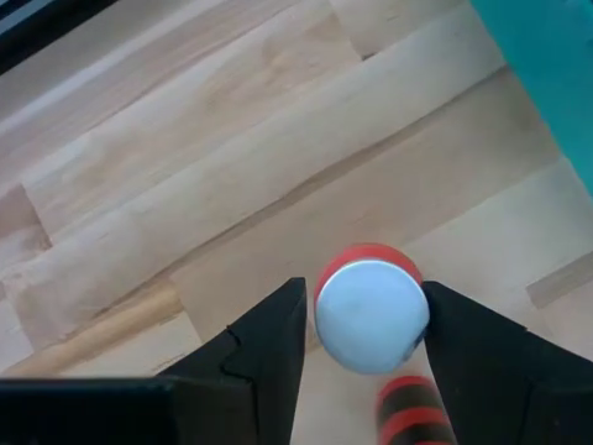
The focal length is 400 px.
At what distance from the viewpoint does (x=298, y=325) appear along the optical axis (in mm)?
90

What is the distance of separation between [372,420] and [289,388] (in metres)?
0.123

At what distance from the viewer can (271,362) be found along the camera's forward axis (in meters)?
0.068

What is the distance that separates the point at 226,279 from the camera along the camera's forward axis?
20.0 cm

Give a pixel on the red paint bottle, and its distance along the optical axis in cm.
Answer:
[370,308], 9.2 cm

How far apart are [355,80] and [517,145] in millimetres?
83

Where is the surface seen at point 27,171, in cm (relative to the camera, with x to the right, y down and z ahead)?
(-14.1, -2.7, 22.0)

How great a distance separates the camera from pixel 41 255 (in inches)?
8.53

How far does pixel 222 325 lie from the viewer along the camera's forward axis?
19.9cm

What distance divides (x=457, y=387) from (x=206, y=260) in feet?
0.478

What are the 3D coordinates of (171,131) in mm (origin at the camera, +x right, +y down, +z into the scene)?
(-63, -46, 208)

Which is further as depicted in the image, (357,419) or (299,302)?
(357,419)

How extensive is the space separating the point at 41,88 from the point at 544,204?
0.261 meters

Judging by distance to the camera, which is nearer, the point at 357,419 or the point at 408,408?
the point at 408,408

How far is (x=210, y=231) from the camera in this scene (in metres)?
0.203

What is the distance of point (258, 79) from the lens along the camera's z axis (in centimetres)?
20.2

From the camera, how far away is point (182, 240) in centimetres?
20.5

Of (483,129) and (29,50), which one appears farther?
(29,50)
